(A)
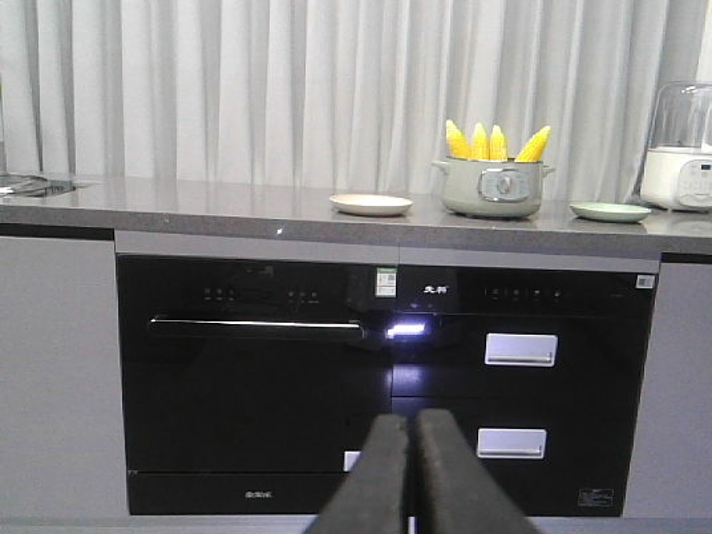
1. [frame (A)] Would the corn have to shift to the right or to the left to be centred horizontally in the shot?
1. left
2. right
1. left
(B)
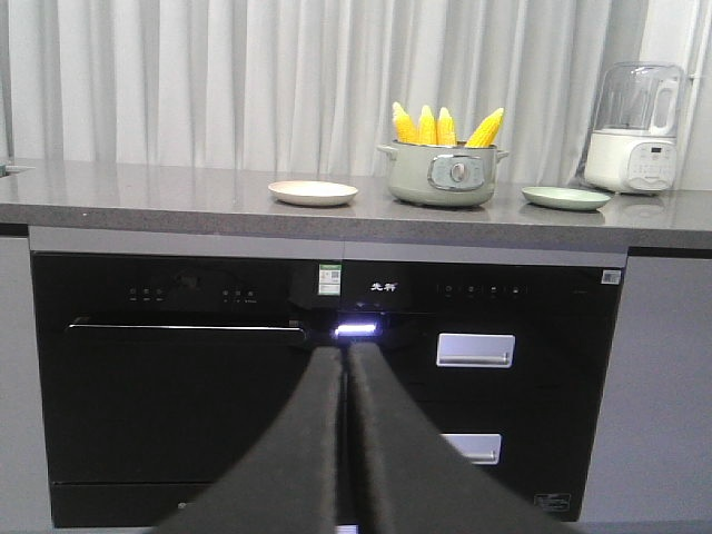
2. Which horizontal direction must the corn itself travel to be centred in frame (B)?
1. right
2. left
2. left
